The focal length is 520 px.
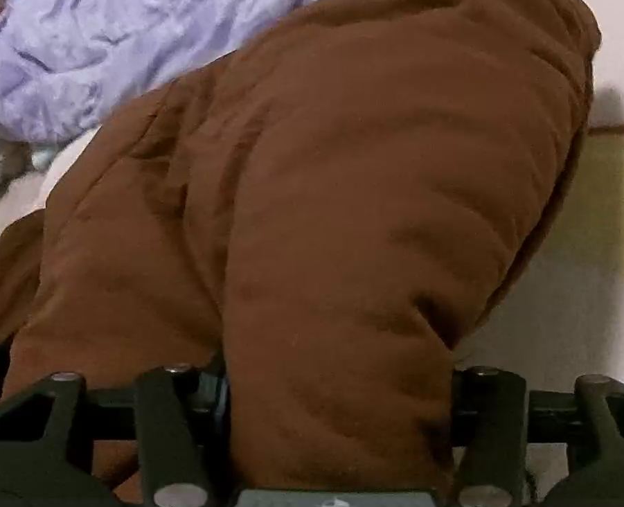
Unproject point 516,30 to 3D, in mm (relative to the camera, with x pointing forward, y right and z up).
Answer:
(140, 62, 68)

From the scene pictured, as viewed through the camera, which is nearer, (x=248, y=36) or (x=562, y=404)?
(x=562, y=404)

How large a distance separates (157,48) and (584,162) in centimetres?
51.1

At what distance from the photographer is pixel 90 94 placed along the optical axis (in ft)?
2.234

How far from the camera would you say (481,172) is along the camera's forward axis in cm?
11.6

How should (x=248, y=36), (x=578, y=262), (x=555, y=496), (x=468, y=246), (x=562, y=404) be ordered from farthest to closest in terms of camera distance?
(x=248, y=36) > (x=578, y=262) > (x=468, y=246) > (x=562, y=404) > (x=555, y=496)

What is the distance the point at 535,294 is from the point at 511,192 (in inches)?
4.86

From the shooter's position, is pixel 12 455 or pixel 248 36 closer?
pixel 12 455

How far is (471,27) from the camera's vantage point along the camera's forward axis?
0.452 ft

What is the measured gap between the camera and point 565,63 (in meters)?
0.143

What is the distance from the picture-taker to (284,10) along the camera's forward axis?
49.3 centimetres

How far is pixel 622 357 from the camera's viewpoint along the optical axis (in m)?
0.185

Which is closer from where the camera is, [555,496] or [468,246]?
[555,496]

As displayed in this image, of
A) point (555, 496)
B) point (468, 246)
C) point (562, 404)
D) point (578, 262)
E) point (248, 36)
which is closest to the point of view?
point (555, 496)

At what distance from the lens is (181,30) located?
562 mm

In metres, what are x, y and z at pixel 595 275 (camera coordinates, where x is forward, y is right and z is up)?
(0.211, 0.128, -0.011)

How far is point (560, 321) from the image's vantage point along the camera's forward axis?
0.688 feet

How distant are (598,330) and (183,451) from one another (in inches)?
7.47

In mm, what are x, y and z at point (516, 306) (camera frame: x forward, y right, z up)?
(226, 94, -25)

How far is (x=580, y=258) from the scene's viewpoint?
219mm

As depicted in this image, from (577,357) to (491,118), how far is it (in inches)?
5.02

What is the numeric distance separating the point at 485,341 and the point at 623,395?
148mm

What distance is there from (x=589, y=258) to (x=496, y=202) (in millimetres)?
133
